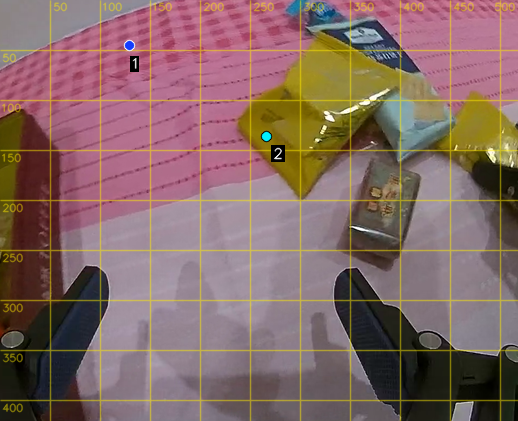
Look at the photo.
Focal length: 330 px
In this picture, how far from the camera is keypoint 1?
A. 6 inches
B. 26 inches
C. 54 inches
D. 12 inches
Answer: D.
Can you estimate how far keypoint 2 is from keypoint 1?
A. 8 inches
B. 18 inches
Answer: A.
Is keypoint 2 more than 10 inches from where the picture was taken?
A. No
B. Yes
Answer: A.
